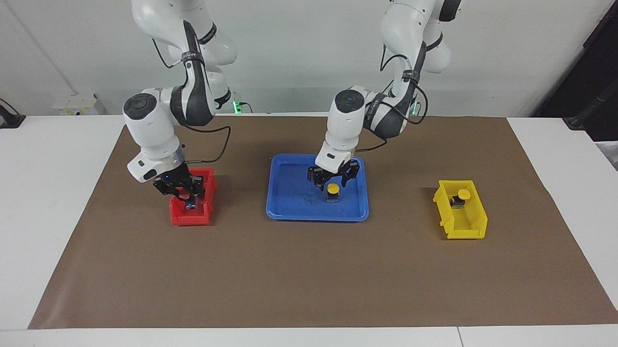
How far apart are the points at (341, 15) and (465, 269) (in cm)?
131.1
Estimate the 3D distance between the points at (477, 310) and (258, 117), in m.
1.00
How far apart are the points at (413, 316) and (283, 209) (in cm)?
49.0
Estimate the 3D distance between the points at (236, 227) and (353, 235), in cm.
37.2
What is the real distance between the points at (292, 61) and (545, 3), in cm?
134.1
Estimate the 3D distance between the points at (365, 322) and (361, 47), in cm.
143.6
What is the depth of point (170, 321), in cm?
78.5
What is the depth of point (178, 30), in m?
0.71
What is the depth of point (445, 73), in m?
1.85
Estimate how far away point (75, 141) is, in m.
1.14
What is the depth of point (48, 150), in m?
1.11
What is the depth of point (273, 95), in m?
1.94
